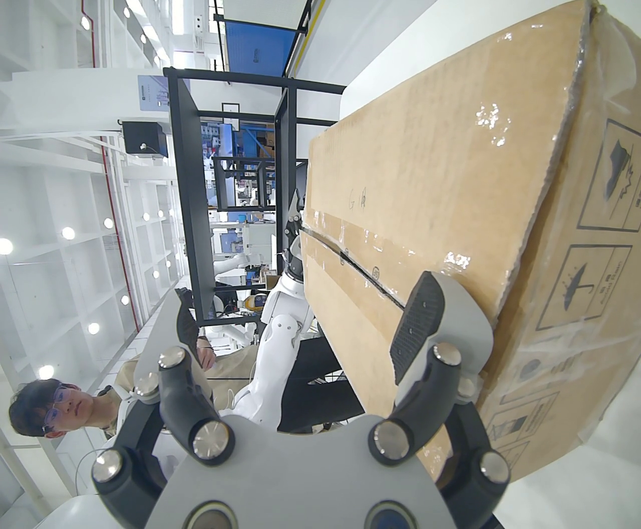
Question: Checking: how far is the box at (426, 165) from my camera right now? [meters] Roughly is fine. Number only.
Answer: 0.12

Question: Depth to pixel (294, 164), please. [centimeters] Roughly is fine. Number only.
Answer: 76

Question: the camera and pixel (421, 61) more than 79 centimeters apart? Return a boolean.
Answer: false

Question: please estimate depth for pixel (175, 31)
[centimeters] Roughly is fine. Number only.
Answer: 378

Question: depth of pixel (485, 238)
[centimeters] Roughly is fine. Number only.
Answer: 9

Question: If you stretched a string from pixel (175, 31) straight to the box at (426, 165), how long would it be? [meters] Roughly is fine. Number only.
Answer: 5.90

